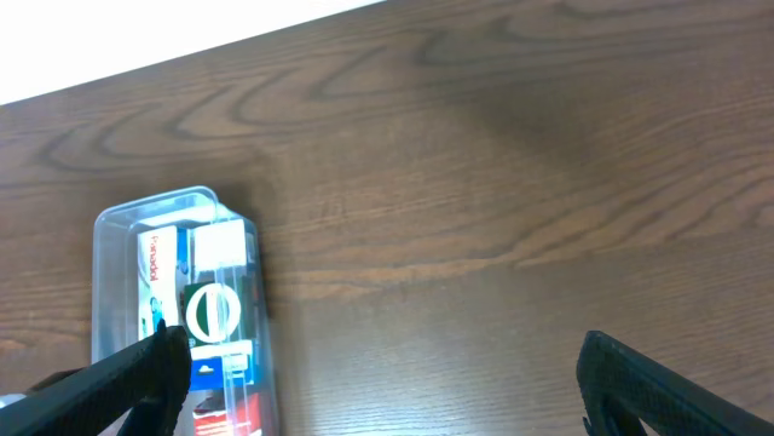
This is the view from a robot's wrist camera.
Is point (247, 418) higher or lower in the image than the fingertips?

lower

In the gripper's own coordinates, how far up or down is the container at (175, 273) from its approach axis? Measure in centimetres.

14.4 cm down

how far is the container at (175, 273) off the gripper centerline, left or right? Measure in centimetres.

21.1 cm left

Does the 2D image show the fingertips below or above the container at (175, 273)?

below

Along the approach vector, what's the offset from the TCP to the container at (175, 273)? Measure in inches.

10.3 in

